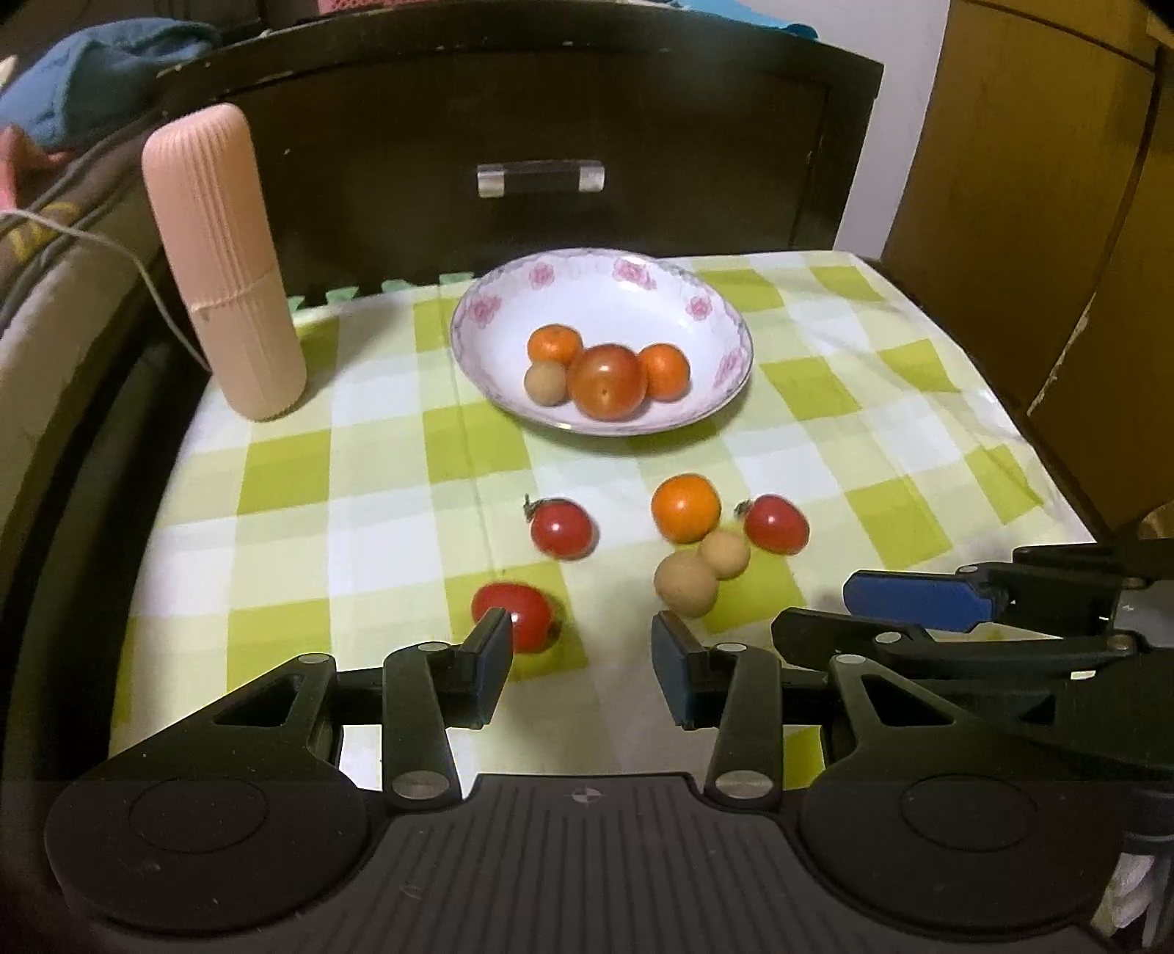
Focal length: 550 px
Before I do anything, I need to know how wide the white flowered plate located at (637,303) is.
18.2 cm wide.
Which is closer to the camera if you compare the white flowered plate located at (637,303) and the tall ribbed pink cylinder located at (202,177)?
The tall ribbed pink cylinder.
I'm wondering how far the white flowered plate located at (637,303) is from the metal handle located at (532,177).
About 12.0 cm.
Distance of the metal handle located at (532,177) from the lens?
About 33.9 cm from the camera.
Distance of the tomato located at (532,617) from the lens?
Close to 21.8 cm.
